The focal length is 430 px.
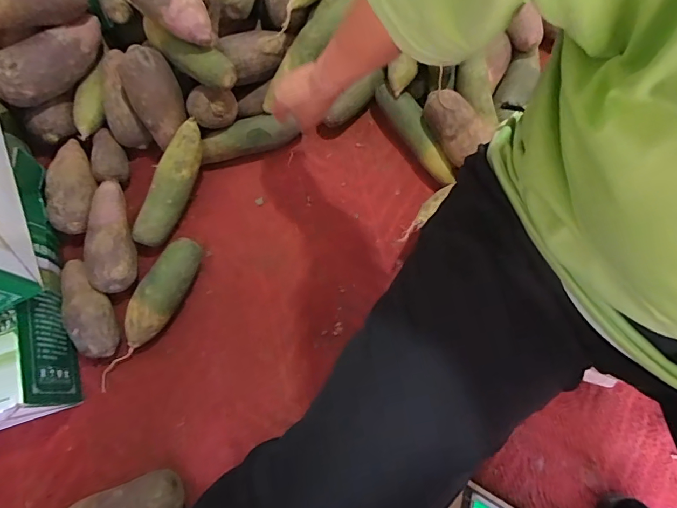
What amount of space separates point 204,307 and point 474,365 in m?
0.465

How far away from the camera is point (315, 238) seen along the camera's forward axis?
70.6 cm

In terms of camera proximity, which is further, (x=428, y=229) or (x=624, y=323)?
(x=428, y=229)

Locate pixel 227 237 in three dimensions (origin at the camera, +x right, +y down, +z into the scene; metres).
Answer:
(-0.182, -0.028, 0.698)

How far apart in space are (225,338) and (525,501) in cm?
48.7

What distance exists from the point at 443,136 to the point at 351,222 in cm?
19.8

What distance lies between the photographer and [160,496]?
551 millimetres

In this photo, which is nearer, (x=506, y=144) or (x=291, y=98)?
(x=506, y=144)

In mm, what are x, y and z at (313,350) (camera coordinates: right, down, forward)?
(-38, 148, 657)

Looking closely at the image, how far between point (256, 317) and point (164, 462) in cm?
23.6

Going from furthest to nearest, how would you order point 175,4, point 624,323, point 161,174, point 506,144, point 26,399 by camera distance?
point 161,174
point 175,4
point 26,399
point 506,144
point 624,323

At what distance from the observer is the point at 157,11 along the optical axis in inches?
23.48

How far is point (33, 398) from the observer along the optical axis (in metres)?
0.528

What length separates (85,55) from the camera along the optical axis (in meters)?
0.669

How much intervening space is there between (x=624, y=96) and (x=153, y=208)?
2.015 ft

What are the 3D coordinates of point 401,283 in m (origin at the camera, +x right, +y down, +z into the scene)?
(0.054, 0.026, 0.366)

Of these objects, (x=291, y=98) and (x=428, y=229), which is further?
(x=291, y=98)

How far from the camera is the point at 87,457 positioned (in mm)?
610

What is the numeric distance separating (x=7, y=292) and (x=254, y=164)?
0.391m

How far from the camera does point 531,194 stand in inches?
11.63

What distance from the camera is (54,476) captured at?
605 mm

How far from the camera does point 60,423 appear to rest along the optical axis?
62.2 centimetres

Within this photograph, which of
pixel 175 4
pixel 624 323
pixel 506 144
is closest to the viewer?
pixel 624 323
